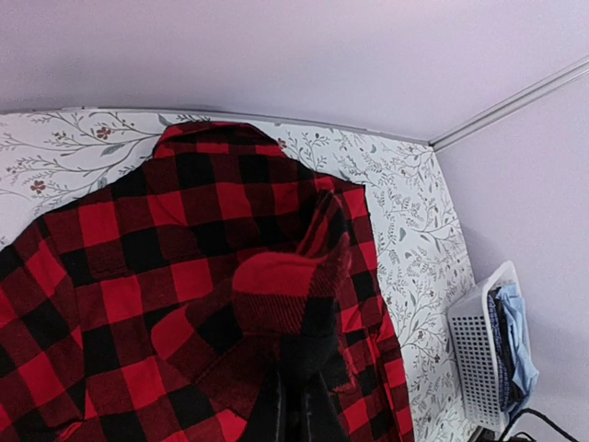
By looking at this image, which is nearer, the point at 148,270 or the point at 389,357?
the point at 148,270

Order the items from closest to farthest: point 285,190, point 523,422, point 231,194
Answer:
point 231,194, point 285,190, point 523,422

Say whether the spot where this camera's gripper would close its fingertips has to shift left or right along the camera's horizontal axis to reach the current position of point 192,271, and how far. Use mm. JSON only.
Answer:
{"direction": "left", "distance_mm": 99}

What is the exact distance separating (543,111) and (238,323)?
2.656 feet

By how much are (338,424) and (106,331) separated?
253 mm

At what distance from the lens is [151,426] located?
22.6 centimetres

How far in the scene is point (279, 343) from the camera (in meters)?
0.09

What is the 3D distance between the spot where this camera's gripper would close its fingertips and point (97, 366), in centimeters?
22.7

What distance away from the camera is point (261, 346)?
9.1 cm

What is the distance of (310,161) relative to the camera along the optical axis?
0.46 m

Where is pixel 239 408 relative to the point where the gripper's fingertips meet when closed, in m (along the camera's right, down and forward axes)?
(-0.018, 0.014, 0.000)

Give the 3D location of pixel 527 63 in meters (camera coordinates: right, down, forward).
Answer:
(0.457, -0.295, 0.437)

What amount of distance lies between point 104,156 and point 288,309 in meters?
0.29

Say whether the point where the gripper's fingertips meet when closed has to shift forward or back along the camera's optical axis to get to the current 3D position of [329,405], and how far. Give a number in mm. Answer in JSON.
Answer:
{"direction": "back", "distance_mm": 25}

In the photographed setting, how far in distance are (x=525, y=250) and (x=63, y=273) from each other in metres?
0.87

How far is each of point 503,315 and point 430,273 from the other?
0.17 meters

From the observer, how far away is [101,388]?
214 millimetres

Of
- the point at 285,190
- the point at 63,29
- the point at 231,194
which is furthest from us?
the point at 285,190

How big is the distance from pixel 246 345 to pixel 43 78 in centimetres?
32.1

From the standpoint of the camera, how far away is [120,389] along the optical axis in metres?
0.22

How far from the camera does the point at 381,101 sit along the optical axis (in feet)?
1.65

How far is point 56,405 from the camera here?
180mm

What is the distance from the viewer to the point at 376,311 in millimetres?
424

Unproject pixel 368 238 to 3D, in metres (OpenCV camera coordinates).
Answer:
(0.115, 0.032, 0.459)

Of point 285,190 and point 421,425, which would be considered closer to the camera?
point 285,190

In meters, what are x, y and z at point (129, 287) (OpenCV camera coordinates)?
(-0.151, 0.066, 0.260)

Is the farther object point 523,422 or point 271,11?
point 523,422
